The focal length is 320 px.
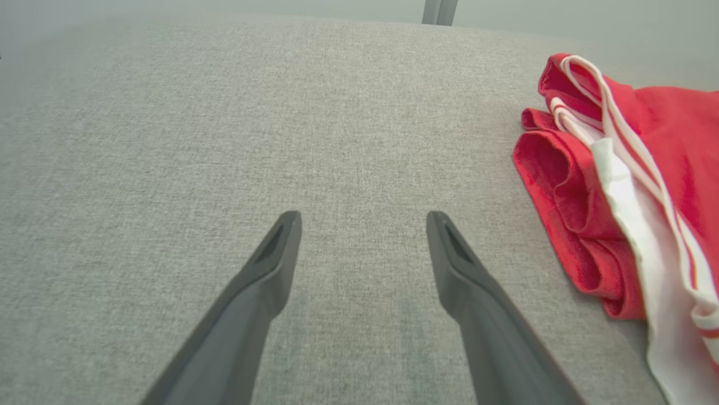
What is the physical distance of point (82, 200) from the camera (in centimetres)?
15.7

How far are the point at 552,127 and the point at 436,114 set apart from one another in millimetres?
71

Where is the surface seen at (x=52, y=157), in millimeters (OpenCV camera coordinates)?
(-179, -26, 175)

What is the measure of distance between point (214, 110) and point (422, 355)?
0.193m

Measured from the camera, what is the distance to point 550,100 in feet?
0.636

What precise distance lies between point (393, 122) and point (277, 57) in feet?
0.424

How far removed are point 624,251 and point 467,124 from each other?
11.6 cm

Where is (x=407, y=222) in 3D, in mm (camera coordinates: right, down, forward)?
(25, 10, 159)

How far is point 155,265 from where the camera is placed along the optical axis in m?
0.138

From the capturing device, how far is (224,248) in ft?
0.476

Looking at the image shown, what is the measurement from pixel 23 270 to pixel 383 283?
162 mm

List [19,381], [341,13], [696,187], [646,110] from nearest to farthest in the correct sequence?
1. [19,381]
2. [696,187]
3. [646,110]
4. [341,13]

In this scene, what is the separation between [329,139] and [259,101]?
0.211 feet

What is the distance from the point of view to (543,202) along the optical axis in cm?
16.8

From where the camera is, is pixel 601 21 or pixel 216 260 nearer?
pixel 216 260

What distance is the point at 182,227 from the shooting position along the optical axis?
5.90 inches

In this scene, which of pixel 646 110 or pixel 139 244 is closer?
pixel 139 244

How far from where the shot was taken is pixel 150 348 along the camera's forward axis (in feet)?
0.388

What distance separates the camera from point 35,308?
0.123 meters

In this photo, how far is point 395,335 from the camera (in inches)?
5.00

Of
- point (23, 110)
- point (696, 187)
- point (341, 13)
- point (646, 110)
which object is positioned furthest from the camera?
point (341, 13)

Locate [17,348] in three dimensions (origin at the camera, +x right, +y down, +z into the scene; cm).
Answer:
(-13.4, 5.8, 11.4)

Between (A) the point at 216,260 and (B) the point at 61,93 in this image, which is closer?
(A) the point at 216,260
